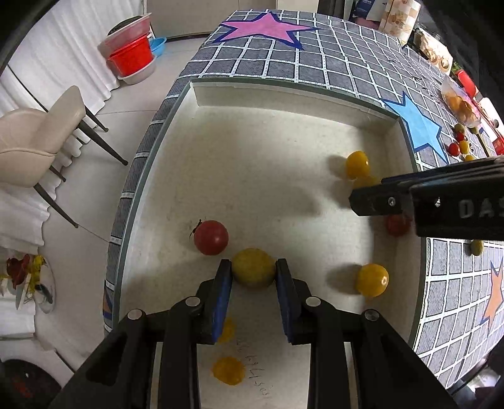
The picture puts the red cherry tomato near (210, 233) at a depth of 11.4 cm.
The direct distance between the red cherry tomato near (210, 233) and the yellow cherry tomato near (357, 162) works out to 11.8 cm.
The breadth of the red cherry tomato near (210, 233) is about 2.1 cm.
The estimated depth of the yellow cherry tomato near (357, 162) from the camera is 13.0 cm.
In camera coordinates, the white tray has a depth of 15.0 cm.
